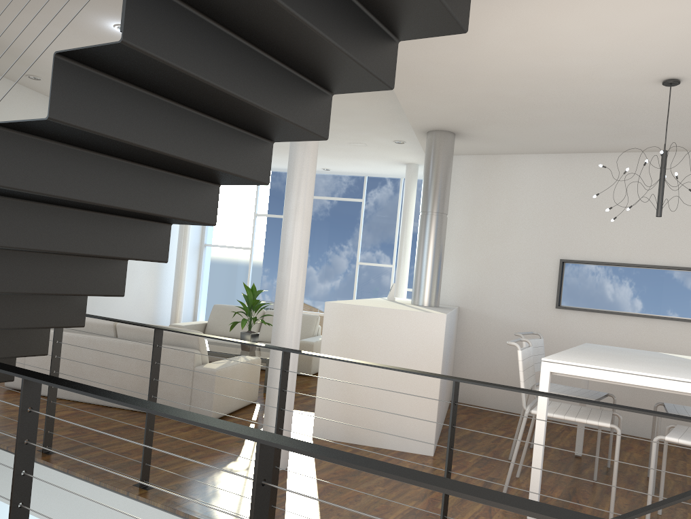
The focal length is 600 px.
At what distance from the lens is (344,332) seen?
3.70 meters

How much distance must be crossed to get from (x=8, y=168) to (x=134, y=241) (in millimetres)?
732

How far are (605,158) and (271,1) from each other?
4.07 meters

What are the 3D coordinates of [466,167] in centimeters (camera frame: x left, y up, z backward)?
(-109, 82, -543)

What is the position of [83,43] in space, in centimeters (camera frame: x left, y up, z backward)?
(177, 145, -410)

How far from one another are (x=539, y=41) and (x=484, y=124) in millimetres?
1506

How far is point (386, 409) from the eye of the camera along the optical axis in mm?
3613

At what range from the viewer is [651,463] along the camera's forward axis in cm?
262

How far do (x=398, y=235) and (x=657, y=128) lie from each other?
4.33 metres

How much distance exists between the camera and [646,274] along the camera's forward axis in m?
4.73

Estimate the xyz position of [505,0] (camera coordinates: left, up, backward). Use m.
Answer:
(-0.66, 1.06, -2.50)

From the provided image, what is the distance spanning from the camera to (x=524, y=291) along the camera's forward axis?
5092mm

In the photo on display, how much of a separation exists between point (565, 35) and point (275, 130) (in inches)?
60.1

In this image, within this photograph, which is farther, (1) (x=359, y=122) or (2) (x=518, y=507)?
(1) (x=359, y=122)

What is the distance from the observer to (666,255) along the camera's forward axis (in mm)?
4594

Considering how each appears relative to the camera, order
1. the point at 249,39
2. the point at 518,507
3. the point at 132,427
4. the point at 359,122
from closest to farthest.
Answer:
the point at 518,507 < the point at 249,39 < the point at 132,427 < the point at 359,122

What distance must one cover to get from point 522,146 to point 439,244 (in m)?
1.11

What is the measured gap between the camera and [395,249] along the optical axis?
8.11 meters

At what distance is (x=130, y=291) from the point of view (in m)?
7.12

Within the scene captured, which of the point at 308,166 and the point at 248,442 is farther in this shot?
the point at 248,442

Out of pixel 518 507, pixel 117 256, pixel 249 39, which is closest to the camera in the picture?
pixel 518 507

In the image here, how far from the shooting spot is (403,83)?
3.65 meters

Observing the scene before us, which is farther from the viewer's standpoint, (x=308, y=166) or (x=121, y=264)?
(x=308, y=166)
